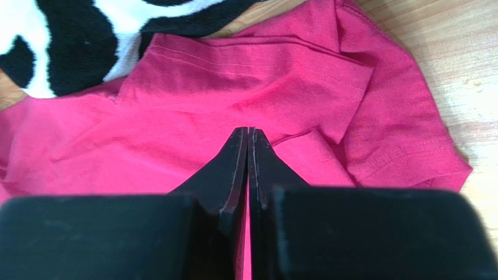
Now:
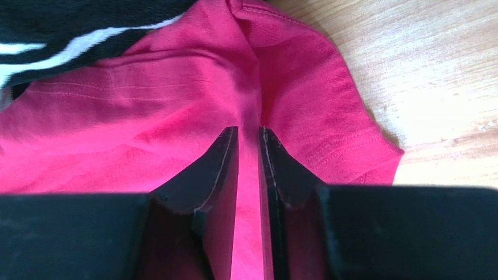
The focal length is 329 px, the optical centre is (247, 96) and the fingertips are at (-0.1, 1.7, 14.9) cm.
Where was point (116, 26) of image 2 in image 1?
out of view
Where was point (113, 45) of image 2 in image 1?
[225, 8]
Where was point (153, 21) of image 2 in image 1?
out of view
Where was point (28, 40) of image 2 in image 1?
out of view
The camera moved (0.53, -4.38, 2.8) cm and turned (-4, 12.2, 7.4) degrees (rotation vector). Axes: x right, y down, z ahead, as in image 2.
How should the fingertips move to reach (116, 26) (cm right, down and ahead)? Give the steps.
Match in image 1: out of view, so can't triangulate
Estimated depth ~ 16.3 cm
Right of the camera = (x - centre x) * depth / focal length = (116 - 247) * 16.3 / 329 = -6.5 cm
Down from the camera = (y - centre y) * depth / focal length = (26 - 96) * 16.3 / 329 = -3.5 cm
From the fingertips = (right, down, depth) - fingertips = (-6.5, -3.5, 16.3) - (-0.1, 1.7, 14.9) = (-6.4, -5.2, 1.4) cm
If I closed now, would that point be between the fingertips? no
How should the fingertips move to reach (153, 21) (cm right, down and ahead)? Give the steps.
Match in image 1: out of view, so can't triangulate
Estimated depth ~ 17.3 cm
Right of the camera = (x - centre x) * depth / focal length = (153 - 247) * 17.3 / 329 = -4.9 cm
Down from the camera = (y - centre y) * depth / focal length = (21 - 96) * 17.3 / 329 = -3.9 cm
From the fingertips = (right, down, depth) - fingertips = (-4.9, -3.9, 17.3) - (-0.1, 1.7, 14.9) = (-4.8, -5.6, 2.4) cm
If I closed now, would that point be between the fingertips? no
